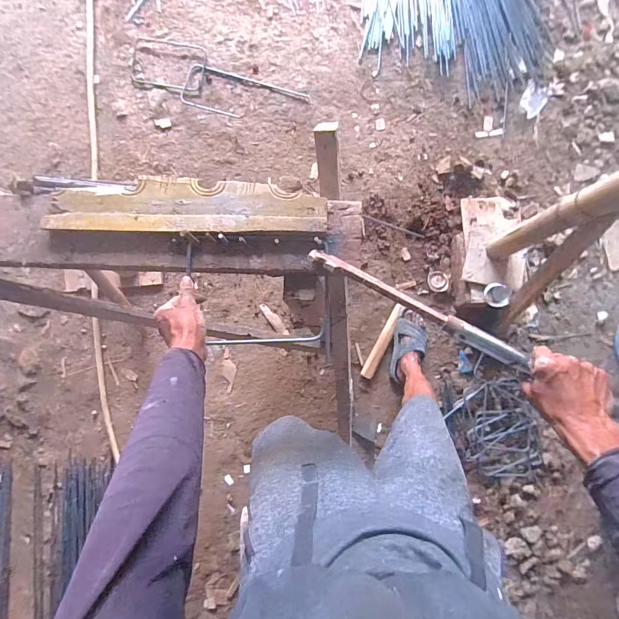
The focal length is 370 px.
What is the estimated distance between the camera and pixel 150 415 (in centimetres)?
40.8

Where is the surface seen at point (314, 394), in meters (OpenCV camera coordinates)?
(0.018, 0.316, 1.376)

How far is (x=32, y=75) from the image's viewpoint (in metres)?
1.44

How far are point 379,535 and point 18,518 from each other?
1.85 meters

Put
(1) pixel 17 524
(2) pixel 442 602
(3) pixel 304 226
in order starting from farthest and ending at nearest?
(1) pixel 17 524, (3) pixel 304 226, (2) pixel 442 602

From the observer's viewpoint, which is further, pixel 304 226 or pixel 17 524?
pixel 17 524

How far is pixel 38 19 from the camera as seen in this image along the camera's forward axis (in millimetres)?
1435

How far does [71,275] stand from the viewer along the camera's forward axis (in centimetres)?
141.8

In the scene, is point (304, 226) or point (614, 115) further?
point (614, 115)

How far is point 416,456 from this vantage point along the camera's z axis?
26.38 inches

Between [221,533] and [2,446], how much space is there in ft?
3.17

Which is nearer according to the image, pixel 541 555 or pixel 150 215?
pixel 150 215

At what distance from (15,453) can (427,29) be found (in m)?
2.37

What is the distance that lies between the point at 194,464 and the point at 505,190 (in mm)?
1488

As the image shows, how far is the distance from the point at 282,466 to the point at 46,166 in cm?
144.1

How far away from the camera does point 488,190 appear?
4.625ft

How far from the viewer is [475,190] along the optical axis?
140.0 centimetres

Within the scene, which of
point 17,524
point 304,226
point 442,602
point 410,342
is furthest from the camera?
point 17,524

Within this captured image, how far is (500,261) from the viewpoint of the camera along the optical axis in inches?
49.20

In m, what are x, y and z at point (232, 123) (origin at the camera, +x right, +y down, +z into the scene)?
(-0.288, -0.696, 1.390)

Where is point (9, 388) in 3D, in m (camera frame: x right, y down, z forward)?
(-1.172, 0.308, 1.445)

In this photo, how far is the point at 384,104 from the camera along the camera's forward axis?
4.715ft

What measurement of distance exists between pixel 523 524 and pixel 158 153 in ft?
6.49
